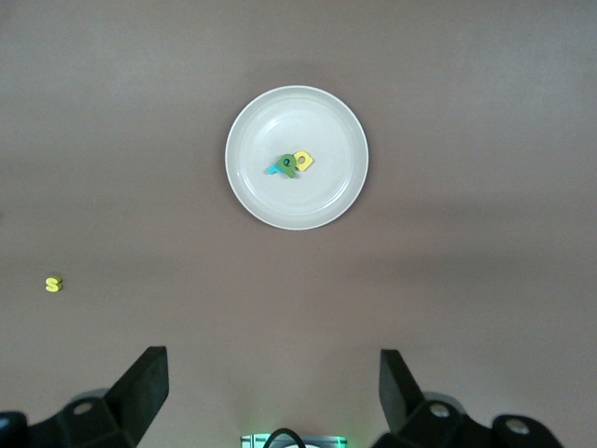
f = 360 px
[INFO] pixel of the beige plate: (270, 120)
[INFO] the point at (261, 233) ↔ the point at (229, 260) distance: 0.069 m
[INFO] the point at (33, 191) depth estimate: 0.542 m
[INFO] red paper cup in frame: no
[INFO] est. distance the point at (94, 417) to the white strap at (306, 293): not found
